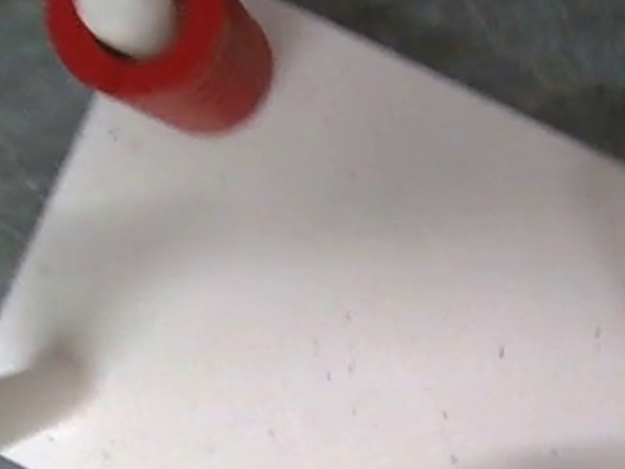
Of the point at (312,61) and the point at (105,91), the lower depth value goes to the point at (105,91).
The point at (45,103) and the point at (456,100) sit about 0.10 metres from each other.
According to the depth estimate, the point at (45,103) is 0.22 metres from the camera.
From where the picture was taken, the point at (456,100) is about 0.20 metres away.
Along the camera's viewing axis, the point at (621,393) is 0.20 metres out.
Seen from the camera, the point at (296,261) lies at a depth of 0.20 metres.
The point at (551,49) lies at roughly 0.21 metres from the camera.
